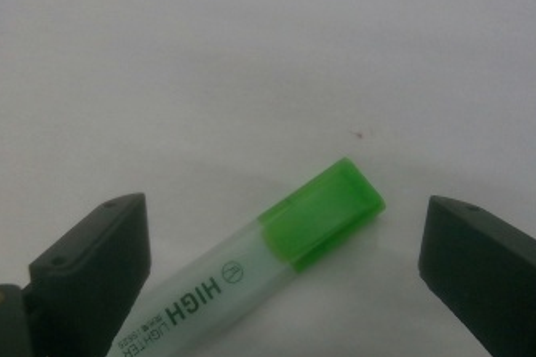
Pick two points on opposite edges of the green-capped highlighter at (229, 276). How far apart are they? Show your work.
Real size ≈ 2.4 cm
Opposite edges: (211, 250), (251, 308)
Apparent size = √((251 − 211)² + (308 − 250)²) = 70 px
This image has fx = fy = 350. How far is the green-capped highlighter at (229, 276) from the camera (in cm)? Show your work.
Distance from the camera = focal length × real size ÷ apparent size = 350 × 2.4 ÷ 70 = 12.0 cm
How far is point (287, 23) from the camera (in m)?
0.16
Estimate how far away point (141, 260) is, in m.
0.09
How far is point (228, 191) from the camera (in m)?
0.14
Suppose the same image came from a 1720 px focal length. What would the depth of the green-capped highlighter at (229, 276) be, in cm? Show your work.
Distance from the camera = focal length × real size ÷ apparent size = 1720 × 2.4 ÷ 70 = 59.0 cm
